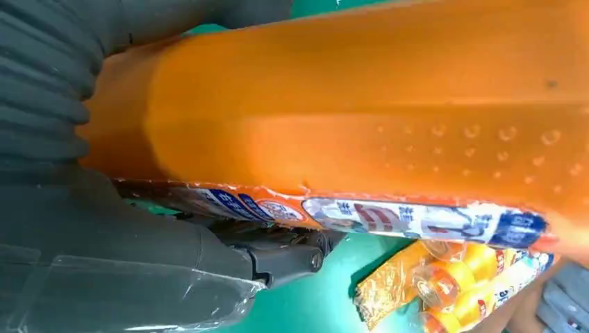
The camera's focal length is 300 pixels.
Question: Is point (503, 290) farther from the camera than point (389, 241), or is it the other way around?
Answer: point (503, 290)

Question: Distance of point (428, 279) from the lens? Give it in millimeters. Number only.
Answer: 394

Question: How far back from the lens is point (344, 306)? Give it in millimeters. Number only.
Answer: 376

Question: Judging from the image, how far is point (389, 241) from point (344, 306)? Give it in millimeters. Number only.
Answer: 102

Question: Distance of point (533, 268) from the lens? Give it in millimeters. Number only.
Answer: 457

